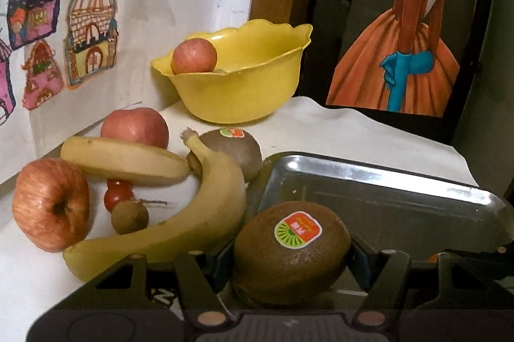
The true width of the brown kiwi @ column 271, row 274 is 2 in.
